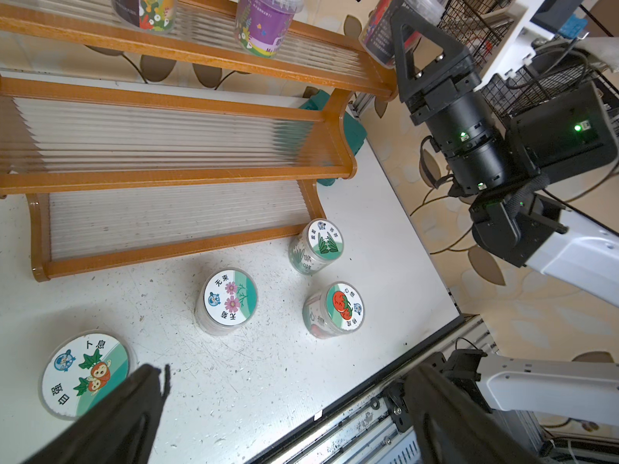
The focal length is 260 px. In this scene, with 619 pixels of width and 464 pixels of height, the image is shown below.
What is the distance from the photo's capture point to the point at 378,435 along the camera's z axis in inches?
18.66

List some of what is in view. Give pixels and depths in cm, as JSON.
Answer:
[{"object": "shelf", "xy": [165, 174], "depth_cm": 31.6}]

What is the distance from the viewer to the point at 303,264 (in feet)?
1.68

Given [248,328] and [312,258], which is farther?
[312,258]

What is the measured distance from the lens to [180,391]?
14.19 inches

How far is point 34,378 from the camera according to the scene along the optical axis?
292 millimetres

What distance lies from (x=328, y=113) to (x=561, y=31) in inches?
12.76

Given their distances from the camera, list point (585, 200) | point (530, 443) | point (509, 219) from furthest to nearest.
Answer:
point (530, 443), point (585, 200), point (509, 219)

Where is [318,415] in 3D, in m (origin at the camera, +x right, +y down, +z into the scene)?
(0.013, 0.290, 0.443)

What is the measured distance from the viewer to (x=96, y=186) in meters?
0.27

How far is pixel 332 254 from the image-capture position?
487 mm

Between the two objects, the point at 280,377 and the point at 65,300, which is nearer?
the point at 65,300

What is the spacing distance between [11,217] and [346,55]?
0.54 m

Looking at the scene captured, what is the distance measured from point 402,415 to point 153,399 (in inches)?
21.29

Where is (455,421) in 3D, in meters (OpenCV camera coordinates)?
(0.040, 0.049, 0.075)

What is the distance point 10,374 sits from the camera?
0.929 feet

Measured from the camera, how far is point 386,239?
0.71 m

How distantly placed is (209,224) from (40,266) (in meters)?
0.24
